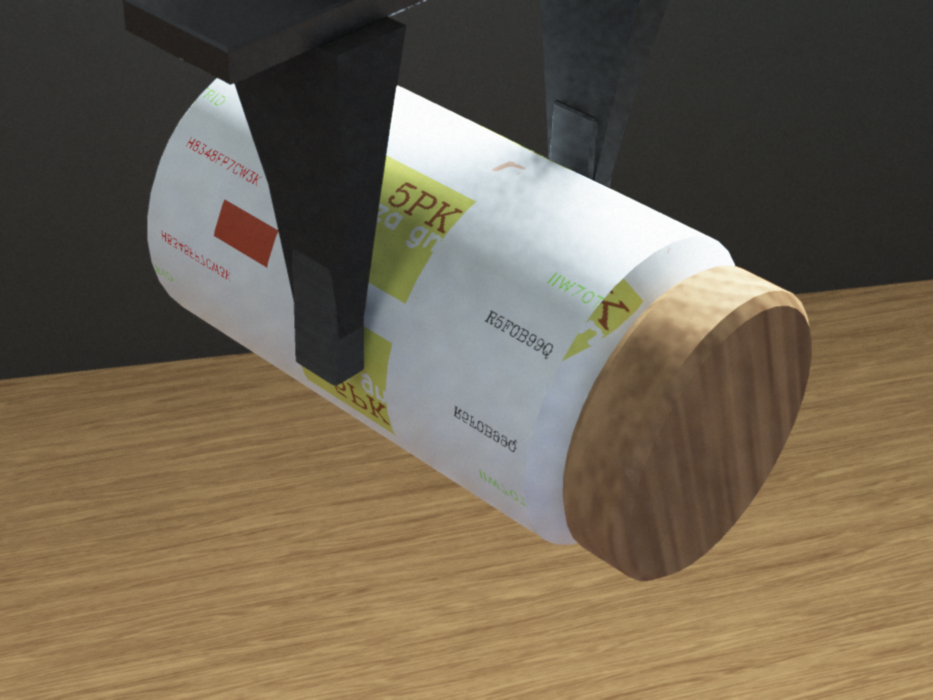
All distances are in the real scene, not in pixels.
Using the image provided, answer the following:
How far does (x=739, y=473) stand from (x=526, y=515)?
0.042 meters

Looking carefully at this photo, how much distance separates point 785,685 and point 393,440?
1753mm

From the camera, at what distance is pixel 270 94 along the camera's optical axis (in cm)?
26.8

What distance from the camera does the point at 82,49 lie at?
8.392 ft

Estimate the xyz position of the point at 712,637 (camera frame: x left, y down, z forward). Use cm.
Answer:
(-30.8, 36.1, 207.5)

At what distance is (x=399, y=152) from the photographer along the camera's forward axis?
1.027 feet

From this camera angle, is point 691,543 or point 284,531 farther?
point 284,531

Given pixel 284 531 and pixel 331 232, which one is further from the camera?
pixel 284 531

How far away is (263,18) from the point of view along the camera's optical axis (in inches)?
9.58

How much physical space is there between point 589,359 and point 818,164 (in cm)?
270.4

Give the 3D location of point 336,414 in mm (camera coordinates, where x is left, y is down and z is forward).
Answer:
(206, 102, 2630)

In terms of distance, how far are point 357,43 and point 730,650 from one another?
1.879 m

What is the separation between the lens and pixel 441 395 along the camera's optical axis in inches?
11.63

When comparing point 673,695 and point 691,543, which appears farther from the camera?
point 673,695

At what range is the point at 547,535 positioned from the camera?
0.994 ft

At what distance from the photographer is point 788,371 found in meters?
0.304

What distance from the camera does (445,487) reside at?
2.420 m
